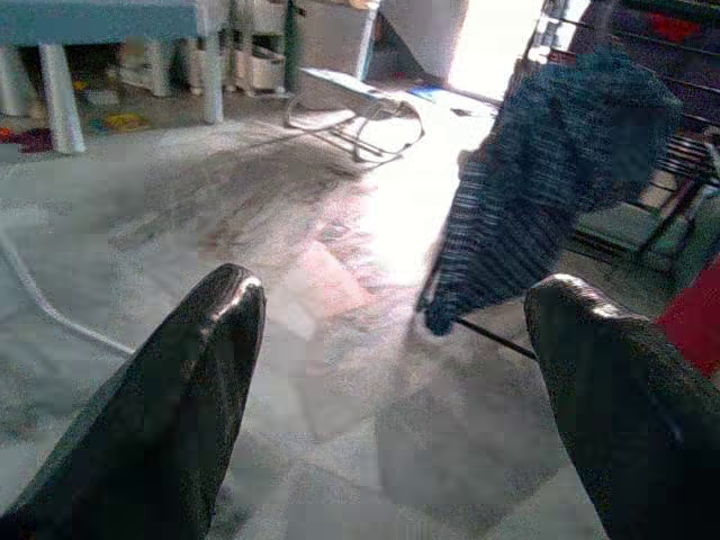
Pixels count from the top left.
<question>Next, the distance between the blue cloth seen at [541, 192] and the spot at pixel [534, 142]. Write 'unknown' for anything that's not in the picture.</question>
<answer>Roughly 63 mm.</answer>
